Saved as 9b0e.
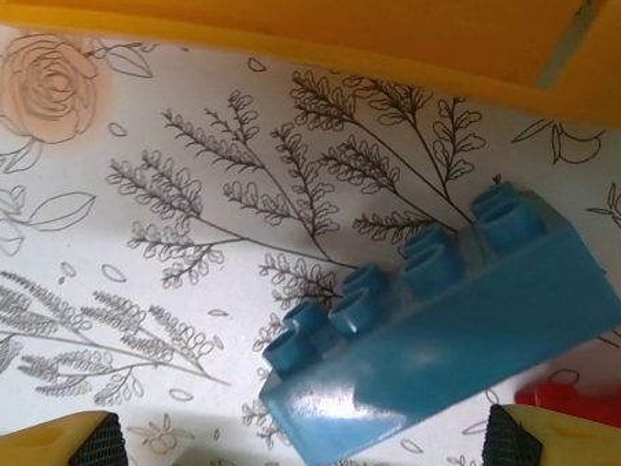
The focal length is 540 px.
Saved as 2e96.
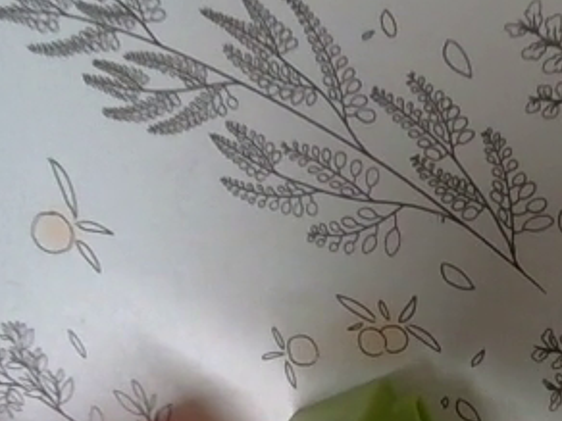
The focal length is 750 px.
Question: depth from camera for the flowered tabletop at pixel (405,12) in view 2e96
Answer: 4.9in

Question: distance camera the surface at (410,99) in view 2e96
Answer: 4.9in

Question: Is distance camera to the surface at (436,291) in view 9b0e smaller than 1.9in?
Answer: No

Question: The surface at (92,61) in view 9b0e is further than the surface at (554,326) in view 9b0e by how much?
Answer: 1.0in

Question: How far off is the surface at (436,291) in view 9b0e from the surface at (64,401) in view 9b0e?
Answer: 4.4in

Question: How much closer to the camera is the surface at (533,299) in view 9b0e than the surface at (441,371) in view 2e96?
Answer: 1.3in

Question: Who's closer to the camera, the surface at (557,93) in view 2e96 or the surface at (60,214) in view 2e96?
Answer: The surface at (557,93) in view 2e96

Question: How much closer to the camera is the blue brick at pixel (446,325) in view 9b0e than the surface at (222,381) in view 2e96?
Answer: 1.6in

